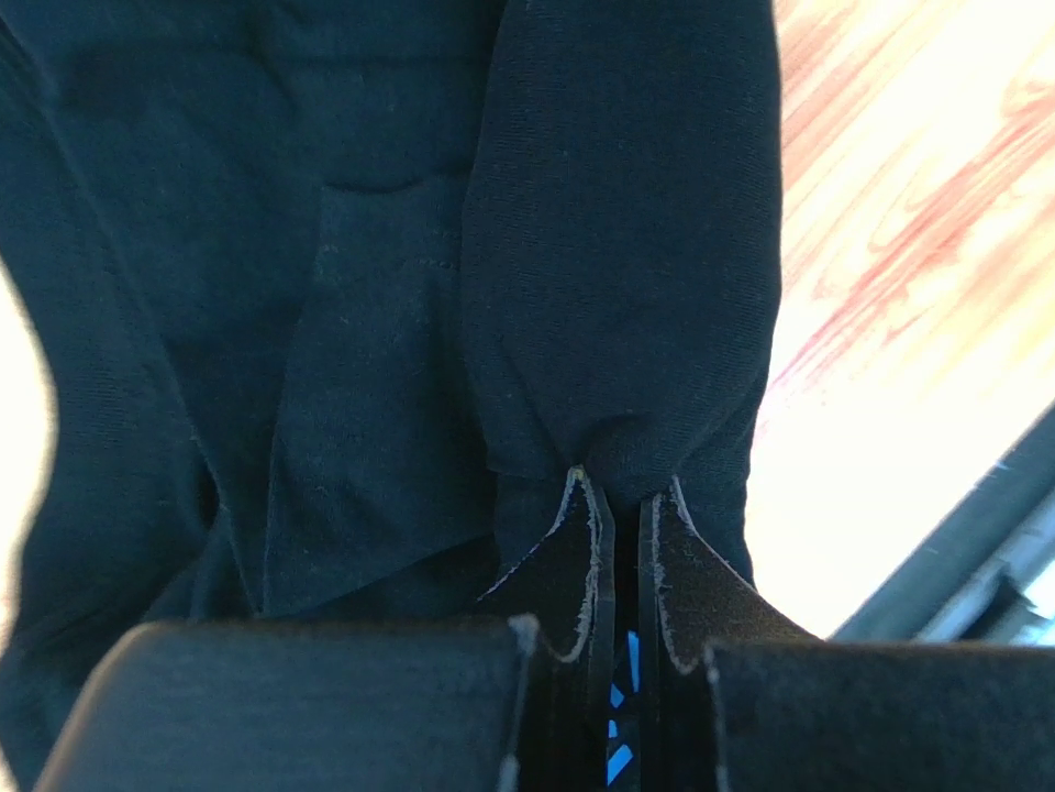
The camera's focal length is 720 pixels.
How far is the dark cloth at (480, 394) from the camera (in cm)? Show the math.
Physical size ≈ 16.1 cm
Endpoints: (56, 394), (761, 394)
Size in pixels = 761 - 56 = 705 px
Distance from the camera = focal length × physical size / size in pixels = 720 × 16.1 / 705 = 16.4 cm
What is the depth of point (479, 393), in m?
0.155
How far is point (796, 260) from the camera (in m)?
0.194
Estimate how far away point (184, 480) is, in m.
0.167
